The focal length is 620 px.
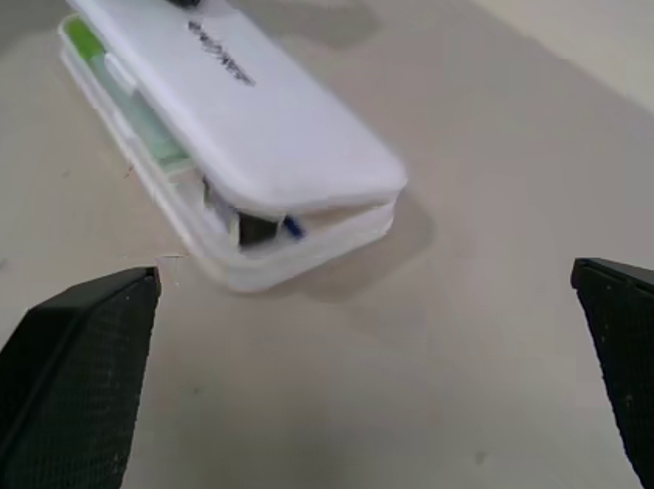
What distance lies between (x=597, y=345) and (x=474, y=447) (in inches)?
4.01

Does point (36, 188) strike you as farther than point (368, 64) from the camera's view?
No

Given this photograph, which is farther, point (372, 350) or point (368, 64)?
point (368, 64)

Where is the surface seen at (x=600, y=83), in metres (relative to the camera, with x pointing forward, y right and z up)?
(0.370, 0.167, 0.099)

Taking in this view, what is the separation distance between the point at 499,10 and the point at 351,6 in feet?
0.360

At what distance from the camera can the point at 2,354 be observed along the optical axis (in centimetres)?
6.8

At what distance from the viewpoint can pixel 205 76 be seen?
0.261 m

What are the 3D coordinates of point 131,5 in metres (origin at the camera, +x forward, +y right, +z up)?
(0.291, -0.095, 0.116)

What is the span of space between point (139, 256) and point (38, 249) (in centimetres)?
3.9

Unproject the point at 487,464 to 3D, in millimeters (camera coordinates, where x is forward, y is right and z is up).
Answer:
(181, 47, -65)

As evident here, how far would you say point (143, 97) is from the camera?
0.263 m

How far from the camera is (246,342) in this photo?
214 millimetres

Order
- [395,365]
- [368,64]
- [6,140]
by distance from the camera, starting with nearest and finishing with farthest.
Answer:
[395,365]
[6,140]
[368,64]

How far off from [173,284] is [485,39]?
10.60 inches

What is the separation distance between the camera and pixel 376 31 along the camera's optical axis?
0.372 meters

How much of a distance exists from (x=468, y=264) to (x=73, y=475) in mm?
201

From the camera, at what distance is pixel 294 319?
22.4cm

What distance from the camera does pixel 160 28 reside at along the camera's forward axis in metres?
0.282

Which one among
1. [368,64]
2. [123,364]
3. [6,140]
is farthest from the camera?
[368,64]

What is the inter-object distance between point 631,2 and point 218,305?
1.386ft

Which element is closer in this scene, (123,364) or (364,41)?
(123,364)

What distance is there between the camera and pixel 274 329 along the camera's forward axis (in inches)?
8.65

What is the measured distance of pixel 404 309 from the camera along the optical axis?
231 millimetres
